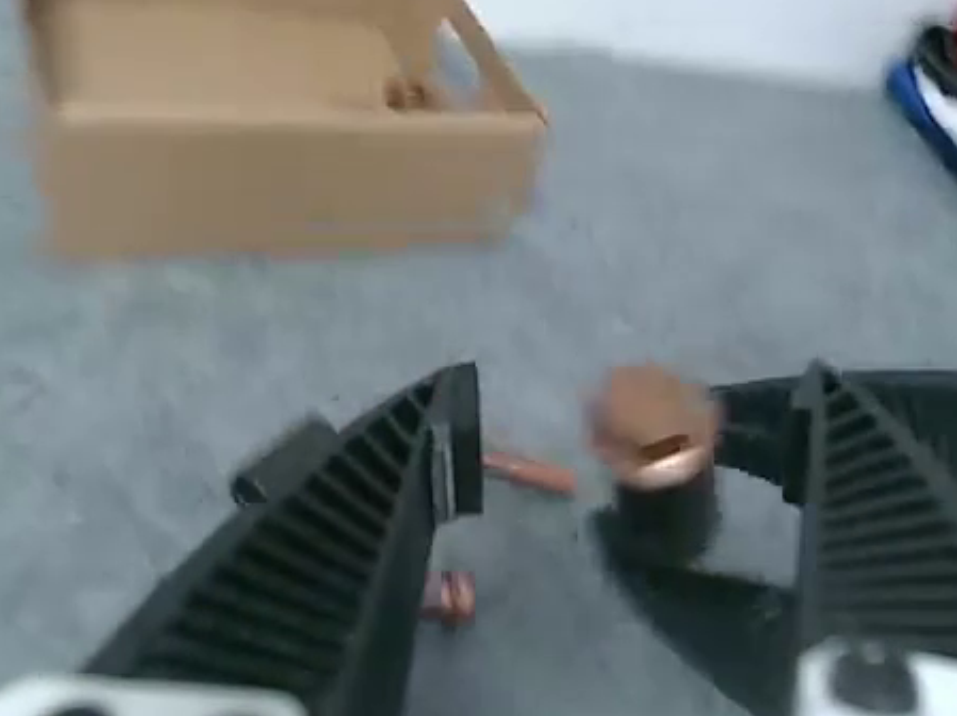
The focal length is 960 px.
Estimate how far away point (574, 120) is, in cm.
55.2
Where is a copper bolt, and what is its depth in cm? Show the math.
Location: (450, 593)
Endpoints: (447, 572), (447, 625)
Apparent size = 625 - 572 = 53 px
Actual size ~ 1.5 cm
Distance from the camera = focal length * actual size / apparent size = 960 * 1.5 / 53 = 27.2 cm
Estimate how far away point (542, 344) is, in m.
0.40
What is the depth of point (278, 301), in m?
0.37
